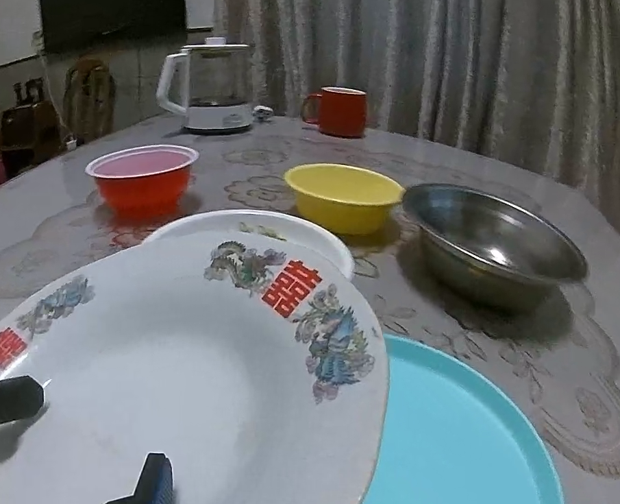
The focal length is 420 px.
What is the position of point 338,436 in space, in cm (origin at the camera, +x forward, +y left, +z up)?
(9.5, -0.8, -4.4)

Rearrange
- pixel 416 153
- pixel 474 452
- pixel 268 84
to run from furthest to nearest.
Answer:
1. pixel 268 84
2. pixel 416 153
3. pixel 474 452

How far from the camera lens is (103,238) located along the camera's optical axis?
0.360 meters

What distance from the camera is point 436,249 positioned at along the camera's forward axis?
0.320 metres

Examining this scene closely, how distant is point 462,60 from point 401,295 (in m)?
1.702

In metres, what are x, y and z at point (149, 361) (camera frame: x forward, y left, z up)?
(0.160, 0.066, -0.044)

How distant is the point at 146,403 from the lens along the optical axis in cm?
14.4

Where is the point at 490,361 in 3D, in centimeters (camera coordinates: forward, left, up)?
(26.6, -12.7, -6.7)

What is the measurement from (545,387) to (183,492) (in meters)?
0.249

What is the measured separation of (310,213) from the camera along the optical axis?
39.6cm

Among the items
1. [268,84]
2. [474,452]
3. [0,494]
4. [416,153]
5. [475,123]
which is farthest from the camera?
[268,84]

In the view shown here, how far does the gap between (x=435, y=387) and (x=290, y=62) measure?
1908 mm

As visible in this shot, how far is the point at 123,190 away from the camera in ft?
1.216

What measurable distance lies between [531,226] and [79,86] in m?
2.478

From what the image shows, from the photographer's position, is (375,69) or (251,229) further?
(375,69)

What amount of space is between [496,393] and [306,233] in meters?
0.193

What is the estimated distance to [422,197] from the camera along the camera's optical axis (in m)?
0.381

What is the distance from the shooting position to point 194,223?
1.116ft

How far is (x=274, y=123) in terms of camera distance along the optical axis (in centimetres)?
84.2

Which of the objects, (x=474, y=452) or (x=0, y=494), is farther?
(x=474, y=452)

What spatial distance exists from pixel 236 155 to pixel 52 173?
0.919ft

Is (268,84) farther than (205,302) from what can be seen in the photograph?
Yes

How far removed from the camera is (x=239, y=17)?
179.7 cm
